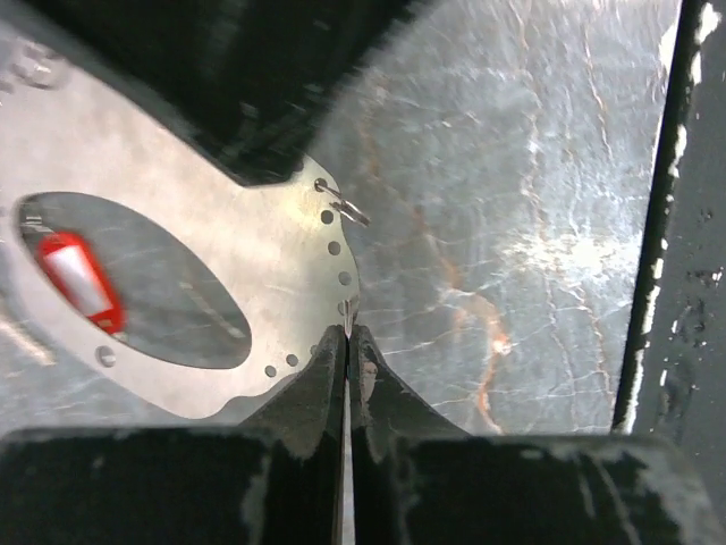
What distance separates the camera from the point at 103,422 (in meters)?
0.233

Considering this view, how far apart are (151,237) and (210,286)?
1.21 inches

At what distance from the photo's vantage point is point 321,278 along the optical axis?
188 mm

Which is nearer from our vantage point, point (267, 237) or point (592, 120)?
point (592, 120)

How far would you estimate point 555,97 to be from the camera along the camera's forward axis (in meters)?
0.155

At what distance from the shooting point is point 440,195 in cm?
17.1

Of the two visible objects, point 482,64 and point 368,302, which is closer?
point 482,64

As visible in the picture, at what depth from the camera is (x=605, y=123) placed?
6.11 inches

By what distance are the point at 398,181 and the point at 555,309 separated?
0.238 ft

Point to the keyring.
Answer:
(352, 212)

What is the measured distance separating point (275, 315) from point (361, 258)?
4.4cm

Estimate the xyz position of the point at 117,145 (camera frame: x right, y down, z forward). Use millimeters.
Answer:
(-94, -49, 186)

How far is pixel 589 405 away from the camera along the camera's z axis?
0.186 m

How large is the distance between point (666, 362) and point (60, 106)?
244mm

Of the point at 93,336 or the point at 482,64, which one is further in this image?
the point at 93,336

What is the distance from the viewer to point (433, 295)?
183 millimetres

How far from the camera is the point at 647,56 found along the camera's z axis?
14.8 cm

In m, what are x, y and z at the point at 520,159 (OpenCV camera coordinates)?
(0.052, -0.037, 0.163)

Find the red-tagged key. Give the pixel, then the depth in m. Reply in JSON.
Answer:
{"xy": [76, 279], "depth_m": 0.208}
